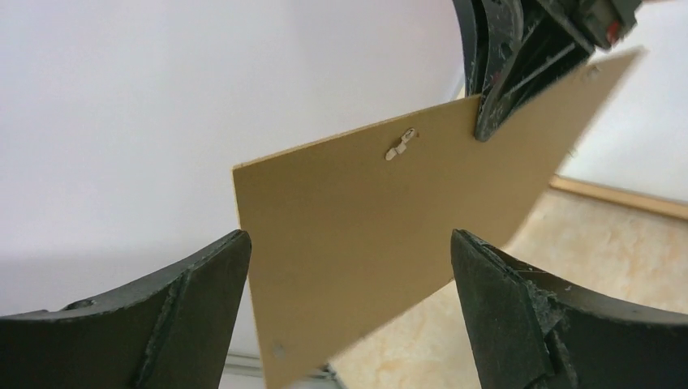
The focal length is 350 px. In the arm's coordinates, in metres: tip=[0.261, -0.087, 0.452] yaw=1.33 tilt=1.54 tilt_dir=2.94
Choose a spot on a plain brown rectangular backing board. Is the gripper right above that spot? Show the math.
Plain brown rectangular backing board: at (350, 215)
Going straight down, the gripper lands at: (685, 371)
Gap right in the picture ≈ -0.033 m
Gap up in the picture ≈ 0.040 m
Picture right, in the arm's axes = (cos(yaw), sin(yaw)) = (cos(1.33), sin(1.33)) = (0.238, 0.971)
Picture up, in the arm's axes = (-sin(yaw), cos(yaw)) = (-0.971, 0.238)
Move = gap right * picture right + gap up * picture up = -0.033 * (0.238, 0.971) + 0.040 * (-0.971, 0.238) = (-0.047, -0.023) m
Target = tip + move = (0.261, -0.087) + (-0.047, -0.023) = (0.214, -0.110) m
Length of the move = sqrt((-0.047)^2 + (-0.023)^2) = 0.052 m
Lined up (within 0.02 m)? 0.052 >= 0.02, so no
